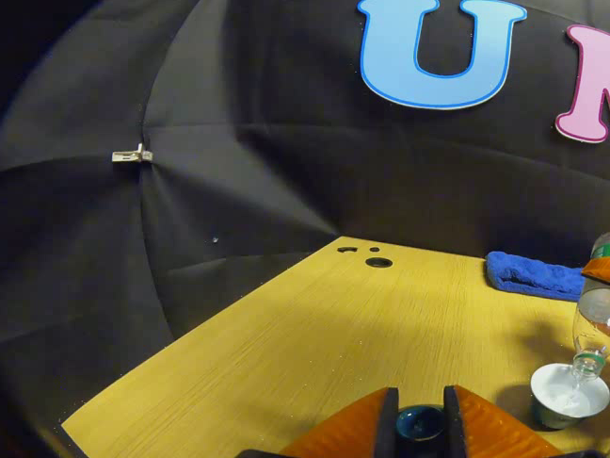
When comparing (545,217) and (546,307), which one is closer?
(546,307)

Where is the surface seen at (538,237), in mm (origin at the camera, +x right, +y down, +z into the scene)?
(485, 12, 494)

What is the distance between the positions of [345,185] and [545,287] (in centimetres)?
48.9

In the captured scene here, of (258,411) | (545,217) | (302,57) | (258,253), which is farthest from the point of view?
(258,253)

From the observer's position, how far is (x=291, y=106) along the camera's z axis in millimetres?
640

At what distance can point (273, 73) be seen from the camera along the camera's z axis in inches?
24.53

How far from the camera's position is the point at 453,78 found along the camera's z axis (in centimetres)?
45.5

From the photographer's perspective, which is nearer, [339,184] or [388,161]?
[388,161]

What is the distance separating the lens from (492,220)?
21.17 inches

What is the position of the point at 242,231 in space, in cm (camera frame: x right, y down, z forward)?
(-16.1, 0.4, 75.7)

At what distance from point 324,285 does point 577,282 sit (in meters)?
0.50

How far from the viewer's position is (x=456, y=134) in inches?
19.83

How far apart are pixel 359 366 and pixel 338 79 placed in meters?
0.59

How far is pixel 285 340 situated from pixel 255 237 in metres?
0.46

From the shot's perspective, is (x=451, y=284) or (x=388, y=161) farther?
(x=388, y=161)

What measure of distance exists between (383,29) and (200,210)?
1.955 ft

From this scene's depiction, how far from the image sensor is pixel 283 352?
0.31m

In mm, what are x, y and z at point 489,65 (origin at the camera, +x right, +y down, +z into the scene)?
(301, -366, 413)

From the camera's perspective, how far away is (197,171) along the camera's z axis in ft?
2.26

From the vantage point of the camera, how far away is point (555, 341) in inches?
10.59

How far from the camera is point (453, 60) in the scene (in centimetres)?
44.2

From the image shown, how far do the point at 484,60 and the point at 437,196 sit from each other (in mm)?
339

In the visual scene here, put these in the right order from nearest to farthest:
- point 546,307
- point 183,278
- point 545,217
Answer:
point 546,307 < point 545,217 < point 183,278
